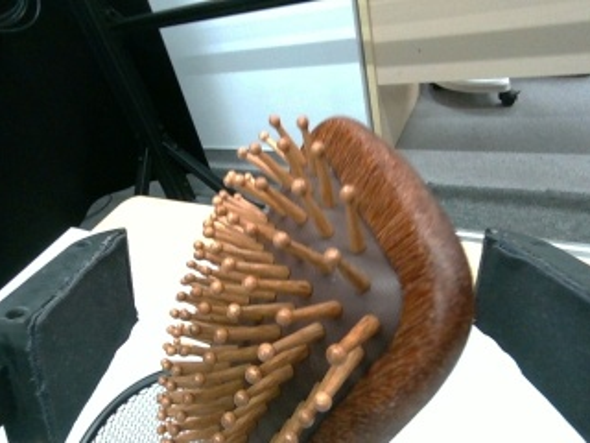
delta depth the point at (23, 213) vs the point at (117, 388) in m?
0.95 m
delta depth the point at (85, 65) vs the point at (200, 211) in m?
0.81 m
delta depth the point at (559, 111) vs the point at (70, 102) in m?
0.23 m
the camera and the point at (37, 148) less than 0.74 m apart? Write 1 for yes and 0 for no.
0
